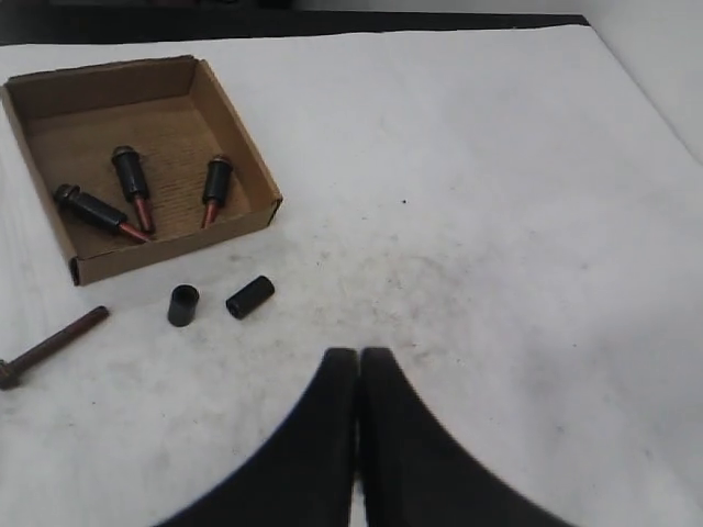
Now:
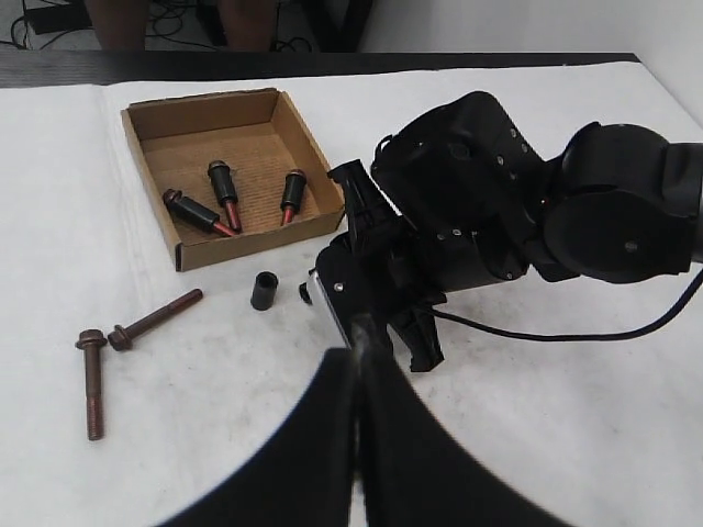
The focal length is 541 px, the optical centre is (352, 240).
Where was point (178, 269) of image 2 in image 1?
[77, 283]
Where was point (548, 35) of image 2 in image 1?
out of view
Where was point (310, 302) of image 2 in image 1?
[238, 316]
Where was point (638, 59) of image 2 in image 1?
[587, 22]
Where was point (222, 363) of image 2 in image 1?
[134, 394]
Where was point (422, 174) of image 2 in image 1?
moved
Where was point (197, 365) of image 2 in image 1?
[103, 398]
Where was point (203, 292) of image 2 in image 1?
[109, 309]
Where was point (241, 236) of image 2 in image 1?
[152, 243]
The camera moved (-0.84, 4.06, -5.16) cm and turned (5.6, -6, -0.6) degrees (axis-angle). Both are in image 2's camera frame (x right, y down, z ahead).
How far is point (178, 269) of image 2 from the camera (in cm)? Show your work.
In image 1: (77, 283)
Lens distortion: small
Without the rotation = (77, 283) rotated by (-5.6, 6, 0.6) degrees = (141, 331)
Parallax in y = 331 − 269 = 62 px
Pixels from centre = 331 − 240 = 91 px
Depth = (focal length × move down − pixels from centre × move ahead) ÷ parallax = (541 × 4.06 − 91 × (-5.16)) ÷ 62 = (2196.46 − (-469.56)) ÷ 62 = 2666.02 ÷ 62 = 43.0 cm
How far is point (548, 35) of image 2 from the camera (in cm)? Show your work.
In image 1: out of view, so can't triangulate
Estimated depth ≈ 102.8 cm
